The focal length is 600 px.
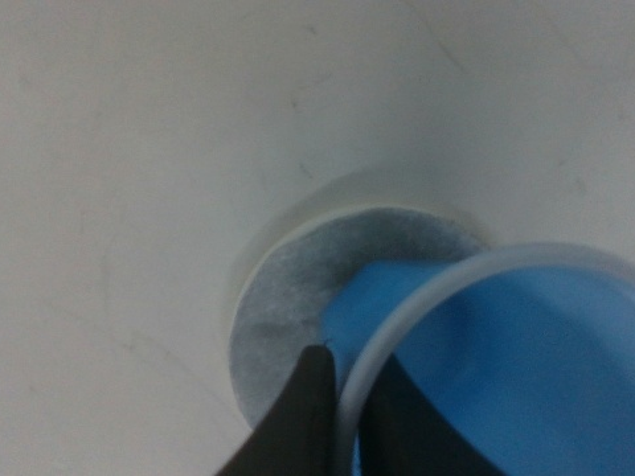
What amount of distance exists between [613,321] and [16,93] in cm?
16.7

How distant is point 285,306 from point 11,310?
0.077m

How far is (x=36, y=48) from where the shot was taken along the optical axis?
15.6cm

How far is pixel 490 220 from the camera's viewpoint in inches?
6.84

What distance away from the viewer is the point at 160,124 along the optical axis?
163 millimetres

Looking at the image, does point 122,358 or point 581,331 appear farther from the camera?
point 122,358

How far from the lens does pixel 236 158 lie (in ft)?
0.546

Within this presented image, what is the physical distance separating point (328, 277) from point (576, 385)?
0.070 m

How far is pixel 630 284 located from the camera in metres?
0.169

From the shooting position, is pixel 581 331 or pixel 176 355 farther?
pixel 176 355

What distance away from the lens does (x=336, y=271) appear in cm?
16.8

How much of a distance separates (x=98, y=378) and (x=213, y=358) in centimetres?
3.4

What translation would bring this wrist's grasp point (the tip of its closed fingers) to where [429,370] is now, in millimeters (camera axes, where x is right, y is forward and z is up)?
(24, 43, -7)

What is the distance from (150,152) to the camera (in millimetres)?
164

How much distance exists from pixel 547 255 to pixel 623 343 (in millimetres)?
29

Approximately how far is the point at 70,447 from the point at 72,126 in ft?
0.314

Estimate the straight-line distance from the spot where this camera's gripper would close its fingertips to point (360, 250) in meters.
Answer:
0.055

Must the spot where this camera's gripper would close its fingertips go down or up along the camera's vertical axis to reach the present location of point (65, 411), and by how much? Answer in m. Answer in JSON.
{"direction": "down", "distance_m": 0.022}

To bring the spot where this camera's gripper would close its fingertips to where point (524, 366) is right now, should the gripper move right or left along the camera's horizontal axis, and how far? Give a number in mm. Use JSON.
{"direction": "right", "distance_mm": 46}

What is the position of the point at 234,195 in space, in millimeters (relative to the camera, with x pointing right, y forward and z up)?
(-23, 168, 12)

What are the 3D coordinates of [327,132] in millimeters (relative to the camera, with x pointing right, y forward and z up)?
(3, 167, 29)

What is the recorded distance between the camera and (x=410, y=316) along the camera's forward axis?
0.502 ft

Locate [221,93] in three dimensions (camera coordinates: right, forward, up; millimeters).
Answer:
(-26, 163, 39)

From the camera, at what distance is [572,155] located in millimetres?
172
